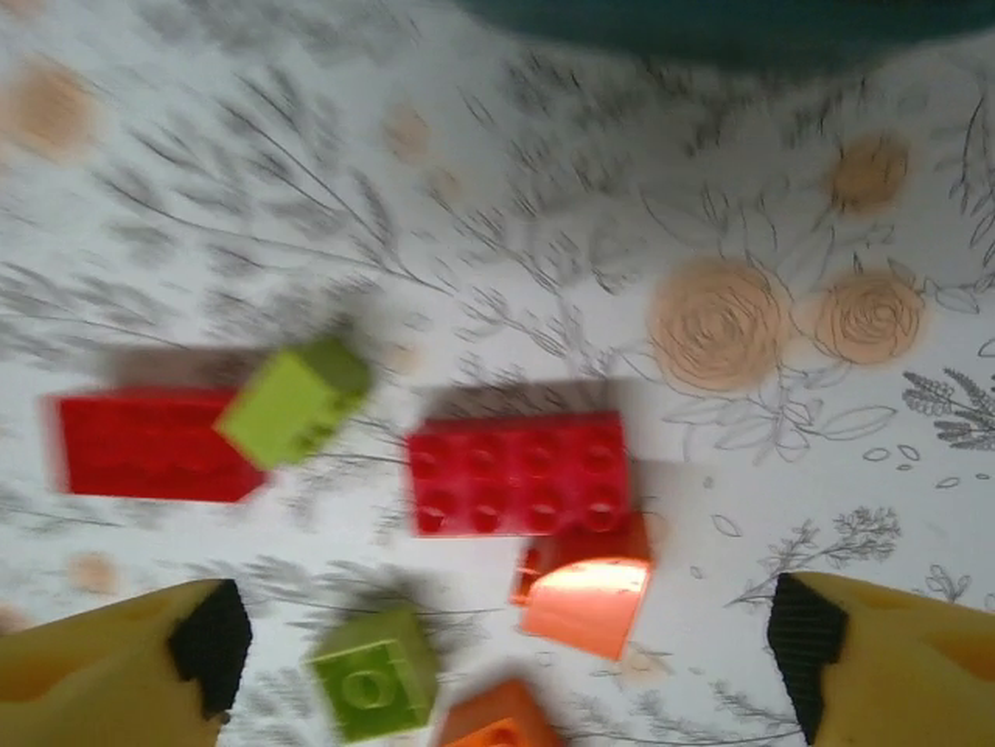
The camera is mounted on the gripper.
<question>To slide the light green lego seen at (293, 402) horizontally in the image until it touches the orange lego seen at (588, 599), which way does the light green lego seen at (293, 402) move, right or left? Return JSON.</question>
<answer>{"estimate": "right"}</answer>
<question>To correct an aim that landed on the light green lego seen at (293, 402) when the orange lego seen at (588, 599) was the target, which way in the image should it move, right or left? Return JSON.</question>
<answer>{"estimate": "right"}</answer>
